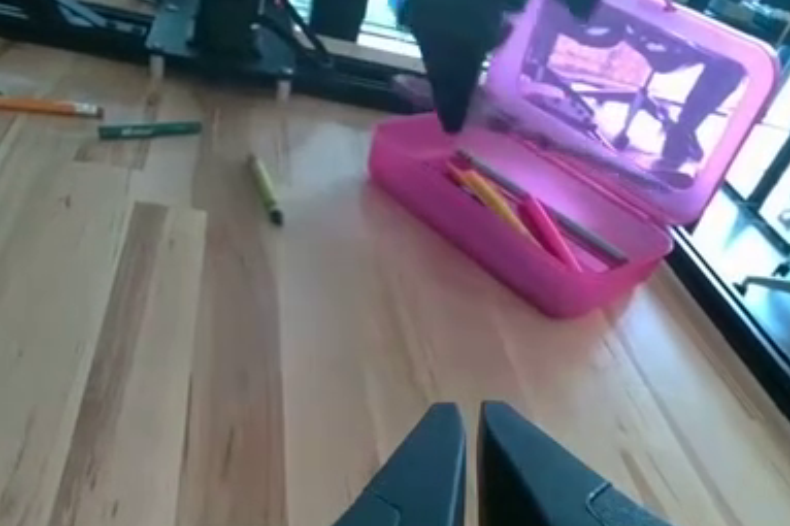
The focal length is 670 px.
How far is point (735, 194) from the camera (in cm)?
305.1
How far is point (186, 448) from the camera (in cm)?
28.5
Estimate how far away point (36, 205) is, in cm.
38.6
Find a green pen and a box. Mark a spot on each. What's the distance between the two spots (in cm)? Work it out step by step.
Green pen: at (188, 126), depth ≈ 50.0 cm
Box: at (628, 93), depth ≈ 48.0 cm
Gap across the image ≈ 32.2 cm
Depth gap = 50.0 - 48.0 = 2.0 cm
Distance = √(gap across the image² + depth gap²) = √(32.2² + 2.0²) = 32.3 cm
